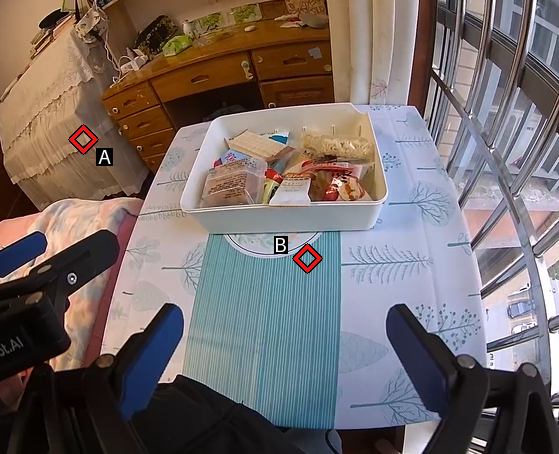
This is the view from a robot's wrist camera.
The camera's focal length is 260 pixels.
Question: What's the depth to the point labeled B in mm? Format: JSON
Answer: {"result_mm": 404}

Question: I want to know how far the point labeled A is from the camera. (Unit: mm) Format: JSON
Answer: {"result_mm": 1124}

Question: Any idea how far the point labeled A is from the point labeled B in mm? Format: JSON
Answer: {"result_mm": 1484}

